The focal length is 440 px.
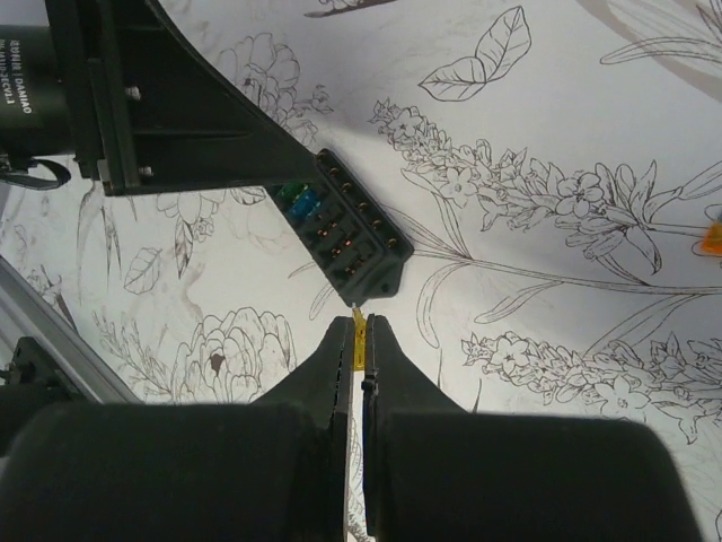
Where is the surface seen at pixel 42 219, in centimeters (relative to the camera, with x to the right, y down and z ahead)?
(-36.5, -6.1, 49.6)

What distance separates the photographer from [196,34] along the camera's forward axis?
1.250 ft

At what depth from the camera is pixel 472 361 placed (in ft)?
0.760

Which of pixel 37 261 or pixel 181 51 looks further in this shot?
pixel 37 261

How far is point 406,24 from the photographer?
0.272m

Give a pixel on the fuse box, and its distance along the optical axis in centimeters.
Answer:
(351, 232), 24.5 centimeters

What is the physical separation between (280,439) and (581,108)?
9.18 inches

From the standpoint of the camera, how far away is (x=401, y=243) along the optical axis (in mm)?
250

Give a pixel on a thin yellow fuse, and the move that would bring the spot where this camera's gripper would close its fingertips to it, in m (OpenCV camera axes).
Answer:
(359,340), offset (0.004, 0.000, -0.029)

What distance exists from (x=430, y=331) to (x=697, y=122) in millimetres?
156

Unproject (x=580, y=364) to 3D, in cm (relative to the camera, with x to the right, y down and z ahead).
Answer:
(10.1, 4.2, 20.5)

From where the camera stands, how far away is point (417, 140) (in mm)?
261

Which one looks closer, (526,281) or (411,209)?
(526,281)

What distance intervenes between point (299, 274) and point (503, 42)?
183mm

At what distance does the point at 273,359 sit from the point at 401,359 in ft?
0.699

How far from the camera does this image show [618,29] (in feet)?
0.691

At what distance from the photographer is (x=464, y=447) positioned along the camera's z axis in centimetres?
3.2

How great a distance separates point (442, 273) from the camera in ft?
0.802

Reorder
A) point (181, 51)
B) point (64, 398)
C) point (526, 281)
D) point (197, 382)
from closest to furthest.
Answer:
point (181, 51), point (526, 281), point (197, 382), point (64, 398)
